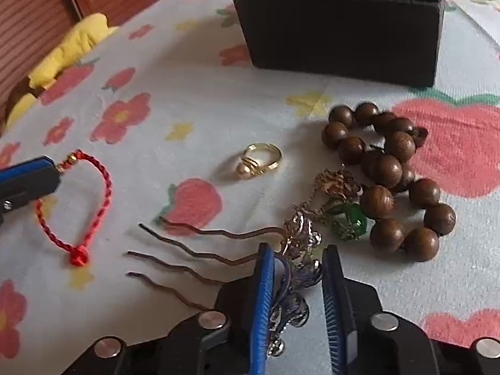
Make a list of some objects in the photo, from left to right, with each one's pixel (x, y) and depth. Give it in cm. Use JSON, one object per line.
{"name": "yellow cloth", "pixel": [94, 29], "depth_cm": 52.8}
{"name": "gold ring", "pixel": [248, 167], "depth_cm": 16.9}
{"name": "metal hair comb", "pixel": [298, 238], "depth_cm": 12.7}
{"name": "brown wooden bead bracelet", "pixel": [387, 166], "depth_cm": 13.7}

